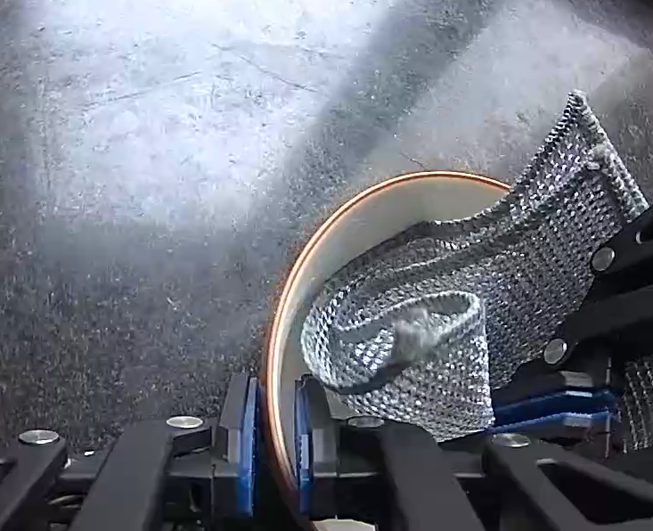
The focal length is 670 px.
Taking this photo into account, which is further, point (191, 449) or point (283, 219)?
point (283, 219)

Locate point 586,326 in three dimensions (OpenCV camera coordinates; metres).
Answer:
(0.068, 0.016, 0.165)

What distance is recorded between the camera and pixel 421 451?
0.332 feet

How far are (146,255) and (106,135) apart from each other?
0.043 meters

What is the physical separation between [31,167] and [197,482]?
0.436ft

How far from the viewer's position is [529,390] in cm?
17.0

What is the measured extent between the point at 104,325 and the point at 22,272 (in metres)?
0.030

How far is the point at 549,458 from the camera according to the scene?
93 mm

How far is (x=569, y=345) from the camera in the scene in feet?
0.551

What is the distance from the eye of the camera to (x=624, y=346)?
0.158 m

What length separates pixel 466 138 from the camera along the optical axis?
265 mm

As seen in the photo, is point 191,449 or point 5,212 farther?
point 5,212

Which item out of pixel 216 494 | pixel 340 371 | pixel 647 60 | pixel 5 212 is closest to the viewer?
pixel 216 494

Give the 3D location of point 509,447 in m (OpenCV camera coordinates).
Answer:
(0.028, 0.028, 0.098)

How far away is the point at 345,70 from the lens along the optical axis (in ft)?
0.829

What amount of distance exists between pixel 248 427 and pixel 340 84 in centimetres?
16.3

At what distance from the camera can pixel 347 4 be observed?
0.266m

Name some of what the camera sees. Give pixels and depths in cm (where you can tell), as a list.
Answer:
- bowl (370, 215)
- counter (12, 79): 20.0 cm
